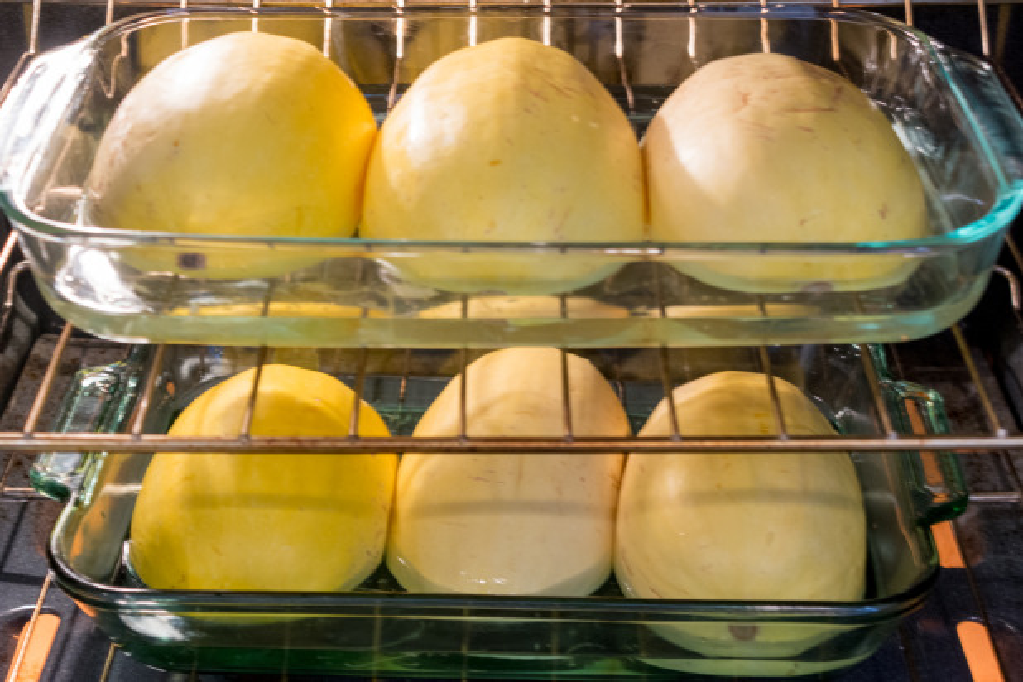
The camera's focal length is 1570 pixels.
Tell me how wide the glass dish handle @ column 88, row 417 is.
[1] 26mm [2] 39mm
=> 1
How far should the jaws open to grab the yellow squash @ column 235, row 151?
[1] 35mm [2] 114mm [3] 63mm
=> 2
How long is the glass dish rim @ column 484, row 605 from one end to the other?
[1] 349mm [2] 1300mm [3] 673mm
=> 1
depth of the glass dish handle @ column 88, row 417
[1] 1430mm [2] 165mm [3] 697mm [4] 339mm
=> 3
